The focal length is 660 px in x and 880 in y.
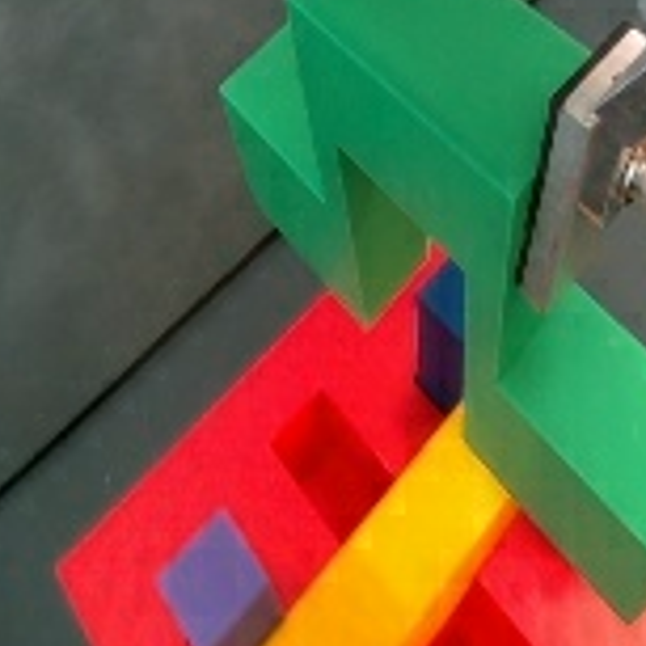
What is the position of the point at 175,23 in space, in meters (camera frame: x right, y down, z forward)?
(-0.092, -0.142, 0.422)

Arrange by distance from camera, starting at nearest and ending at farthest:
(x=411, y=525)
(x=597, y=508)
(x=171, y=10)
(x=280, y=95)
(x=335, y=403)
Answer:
(x=597, y=508) < (x=280, y=95) < (x=411, y=525) < (x=335, y=403) < (x=171, y=10)

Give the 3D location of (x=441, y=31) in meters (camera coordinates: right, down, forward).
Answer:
(0.025, -0.046, 0.135)

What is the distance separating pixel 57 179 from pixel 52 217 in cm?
1.7

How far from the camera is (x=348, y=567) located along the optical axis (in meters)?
0.264

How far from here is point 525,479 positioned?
0.601ft

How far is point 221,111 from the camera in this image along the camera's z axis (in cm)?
43.5

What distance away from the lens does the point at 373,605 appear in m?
0.256

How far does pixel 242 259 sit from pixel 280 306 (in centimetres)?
4.2

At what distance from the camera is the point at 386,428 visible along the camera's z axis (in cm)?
32.1

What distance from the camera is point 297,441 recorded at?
34.3 cm

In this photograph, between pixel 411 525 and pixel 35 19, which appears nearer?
pixel 411 525

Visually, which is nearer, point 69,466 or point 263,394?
point 263,394

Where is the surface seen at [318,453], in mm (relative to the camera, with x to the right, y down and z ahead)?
(-1, 52, 360)

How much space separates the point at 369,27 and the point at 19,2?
1.061 feet

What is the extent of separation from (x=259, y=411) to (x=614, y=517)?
21.0 centimetres

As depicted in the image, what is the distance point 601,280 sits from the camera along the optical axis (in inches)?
15.93

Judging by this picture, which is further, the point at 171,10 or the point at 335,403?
the point at 171,10

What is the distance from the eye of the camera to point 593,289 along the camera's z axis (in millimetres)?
403

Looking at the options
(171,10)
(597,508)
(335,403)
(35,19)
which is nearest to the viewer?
(597,508)

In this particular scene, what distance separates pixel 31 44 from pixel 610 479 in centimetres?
36.7

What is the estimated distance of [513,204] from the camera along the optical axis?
0.384ft

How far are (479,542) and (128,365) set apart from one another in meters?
0.243
